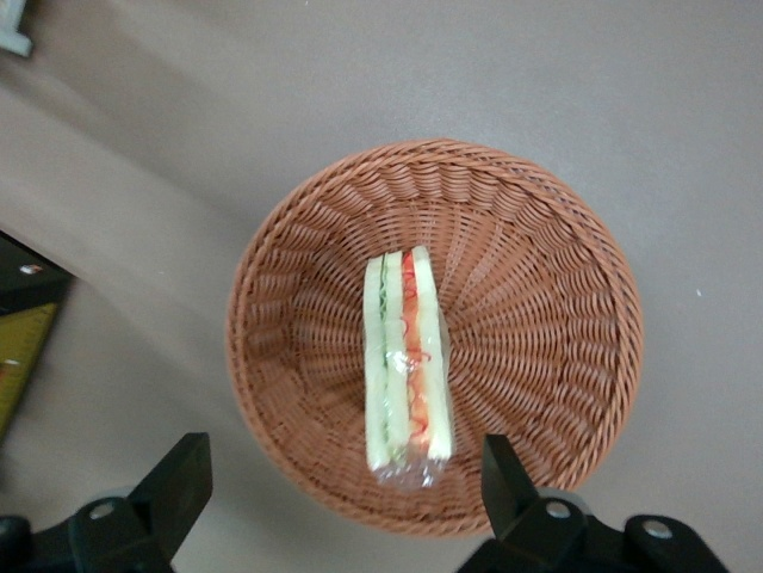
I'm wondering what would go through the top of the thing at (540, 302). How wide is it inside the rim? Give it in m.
0.274
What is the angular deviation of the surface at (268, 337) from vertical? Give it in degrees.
28
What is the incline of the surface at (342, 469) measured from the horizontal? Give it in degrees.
57
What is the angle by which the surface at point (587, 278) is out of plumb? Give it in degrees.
29
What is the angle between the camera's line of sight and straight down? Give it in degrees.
12
